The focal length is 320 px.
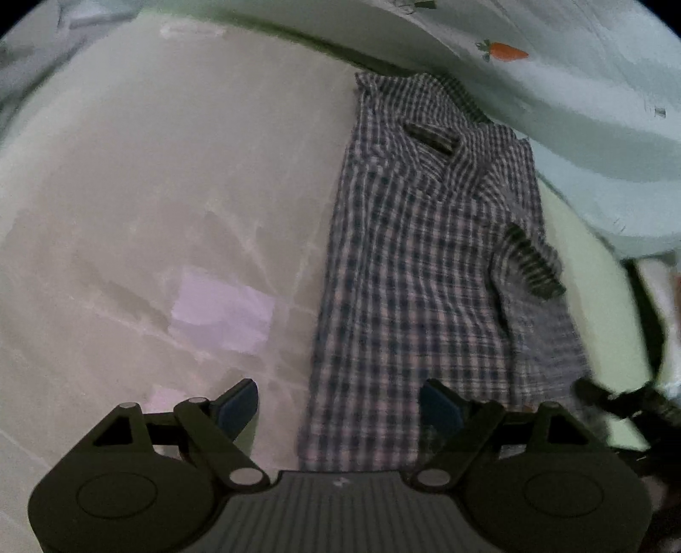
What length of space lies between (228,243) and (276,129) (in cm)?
13.7

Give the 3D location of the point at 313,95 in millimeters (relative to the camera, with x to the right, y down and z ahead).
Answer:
(-29, -246, 298)

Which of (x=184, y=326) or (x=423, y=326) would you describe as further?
(x=423, y=326)

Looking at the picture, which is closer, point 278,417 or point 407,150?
point 278,417

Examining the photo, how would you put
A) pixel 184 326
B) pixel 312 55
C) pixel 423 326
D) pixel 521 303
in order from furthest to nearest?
pixel 312 55
pixel 521 303
pixel 423 326
pixel 184 326

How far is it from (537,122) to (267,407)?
0.543 m

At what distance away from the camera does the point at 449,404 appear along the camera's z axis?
0.116 metres

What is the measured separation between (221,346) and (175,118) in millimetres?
218

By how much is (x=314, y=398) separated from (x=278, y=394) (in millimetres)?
23

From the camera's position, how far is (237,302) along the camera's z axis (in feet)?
0.616

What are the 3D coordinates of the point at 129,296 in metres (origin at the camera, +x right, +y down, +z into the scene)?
(-0.127, -0.011, 0.162)

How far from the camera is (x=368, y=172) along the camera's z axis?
0.239 metres

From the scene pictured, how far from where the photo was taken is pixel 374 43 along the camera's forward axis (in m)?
0.332

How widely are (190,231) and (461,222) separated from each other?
0.689 feet

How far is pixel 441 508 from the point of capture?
0.165 feet

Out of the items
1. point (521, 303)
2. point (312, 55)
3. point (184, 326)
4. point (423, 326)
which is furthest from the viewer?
point (312, 55)

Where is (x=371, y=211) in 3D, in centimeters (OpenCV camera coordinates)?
(2.4, -7.8, 23.2)

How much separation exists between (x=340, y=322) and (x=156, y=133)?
0.738ft

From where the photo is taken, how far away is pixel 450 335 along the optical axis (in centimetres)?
20.4

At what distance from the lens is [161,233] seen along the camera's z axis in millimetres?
184

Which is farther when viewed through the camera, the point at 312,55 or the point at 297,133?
the point at 312,55

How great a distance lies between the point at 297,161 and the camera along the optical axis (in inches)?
9.80

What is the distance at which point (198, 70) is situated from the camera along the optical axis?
0.834 ft
